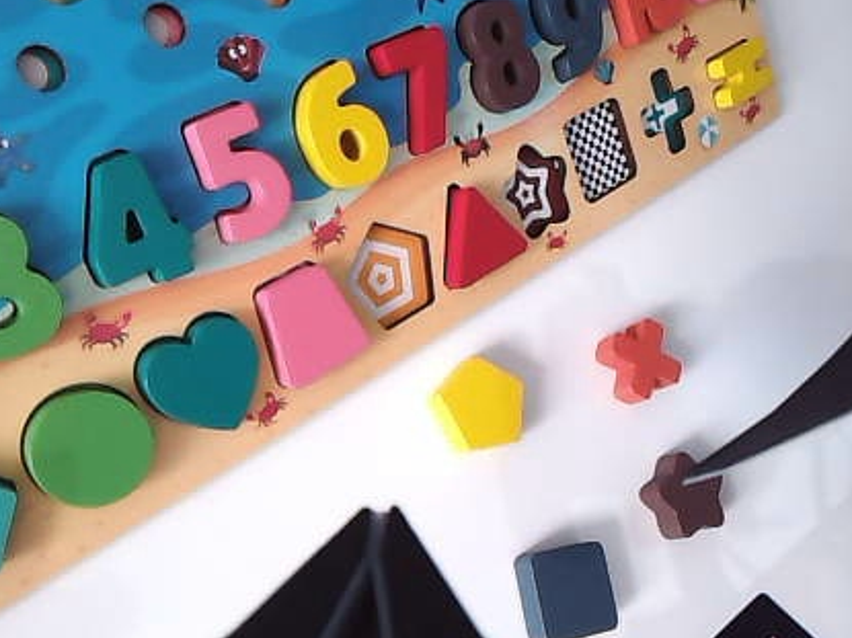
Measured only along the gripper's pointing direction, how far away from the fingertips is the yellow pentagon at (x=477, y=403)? 184 millimetres.
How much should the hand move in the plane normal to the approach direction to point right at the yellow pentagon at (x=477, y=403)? 16 millimetres right / 72 millimetres down.
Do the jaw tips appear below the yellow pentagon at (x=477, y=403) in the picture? Yes.
